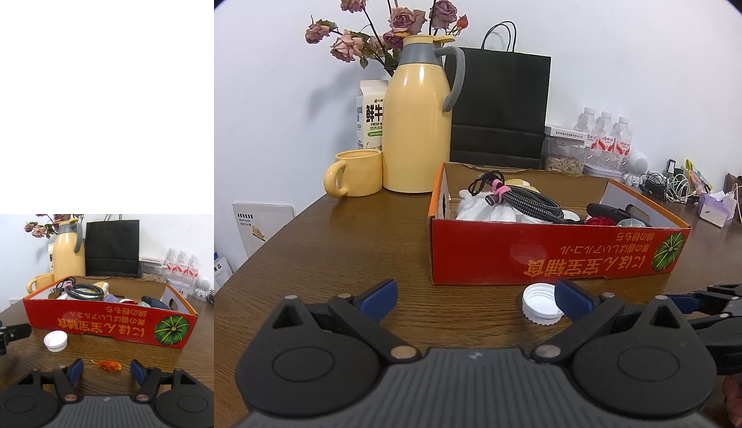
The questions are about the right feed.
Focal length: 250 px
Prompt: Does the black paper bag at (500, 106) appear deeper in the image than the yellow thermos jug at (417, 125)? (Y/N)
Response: Y

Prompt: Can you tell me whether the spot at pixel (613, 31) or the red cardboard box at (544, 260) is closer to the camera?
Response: the red cardboard box at (544, 260)

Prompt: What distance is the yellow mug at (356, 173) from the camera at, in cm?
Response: 40.5 cm

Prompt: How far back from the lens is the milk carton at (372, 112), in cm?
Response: 46.1 cm

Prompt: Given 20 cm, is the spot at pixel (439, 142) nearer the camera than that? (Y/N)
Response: N

